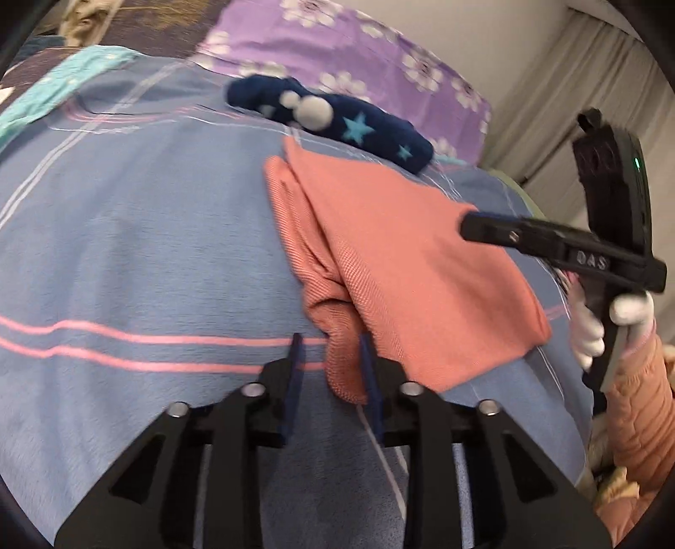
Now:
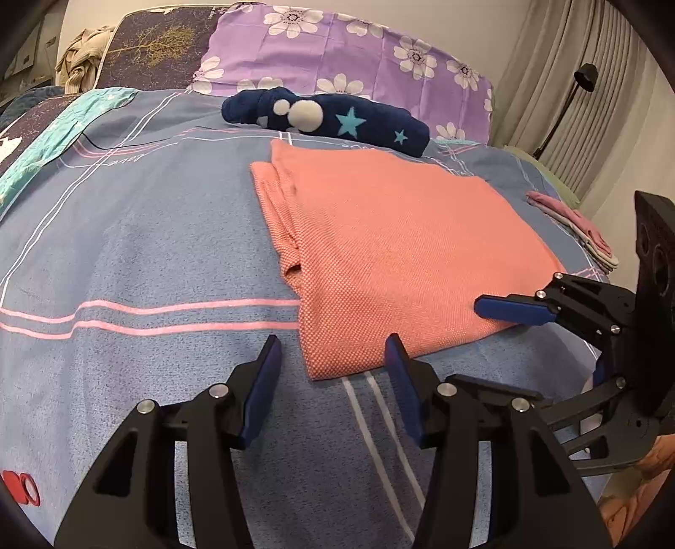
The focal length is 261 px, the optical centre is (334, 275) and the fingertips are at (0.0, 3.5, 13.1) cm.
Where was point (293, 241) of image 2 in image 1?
[322, 269]
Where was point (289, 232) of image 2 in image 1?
[316, 256]
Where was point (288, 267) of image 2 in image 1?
[315, 301]
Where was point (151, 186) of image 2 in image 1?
[146, 171]
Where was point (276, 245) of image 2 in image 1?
[298, 271]
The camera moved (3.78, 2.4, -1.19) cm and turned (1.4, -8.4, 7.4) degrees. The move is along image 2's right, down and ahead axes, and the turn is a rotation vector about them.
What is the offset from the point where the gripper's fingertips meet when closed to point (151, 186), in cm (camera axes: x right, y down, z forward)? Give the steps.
In image 1: (146, 171)
Lens distortion: large, but it mostly cancels out here
Without the rotation = (146, 171) rotated by (-1.4, 8.4, -7.4) degrees = (190, 207)
Parallax in x = 190 − 151 = 39 px
Pixels from centre = 190 − 334 = -144 px
Depth = (focal length × move right − pixels from centre × move ahead) / parallax = (261 × 3.78 − (-144) × (-1.19)) / 39 = (986.58 − 171.36) / 39 = 815.22 / 39 = 20.9 cm
Right of the camera ≈ -18.8 cm
Down from the camera ≈ -9.1 cm
From the fingertips = (right, down, depth) − fingertips = (-18.8, -9.1, 20.9) − (0.0, 3.5, 13.1) = (-18.8, -12.6, 7.8) cm
Is that point where the fingertips would close? no
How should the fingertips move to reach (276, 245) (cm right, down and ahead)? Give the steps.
In image 1: (298, 271)
Lens distortion: small
Without the rotation = (298, 271) rotated by (-1.4, 8.4, -7.4) degrees = (337, 280)
Parallax in x = 337 − 276 = 61 px
Pixels from centre = 337 − 334 = 3 px
Depth = (focal length × move right − pixels from centre × move ahead) / parallax = (261 × 3.78 − 3 × (-1.19)) / 61 = (986.58 − (-3.57)) / 61 = 990.15 / 61 = 16.2 cm
Right of the camera = (x − centre x) × depth / focal length = (276 − 334) × 16.2 / 261 = -3.6 cm
Down from the camera = (y − centre y) × depth / focal length = (245 − 275) × 16.2 / 261 = -1.9 cm
From the fingertips = (right, down, depth) − fingertips = (-3.6, -1.9, 16.2) − (0.0, 3.5, 13.1) = (-3.6, -5.4, 3.1) cm
Is that point where the fingertips would close? no
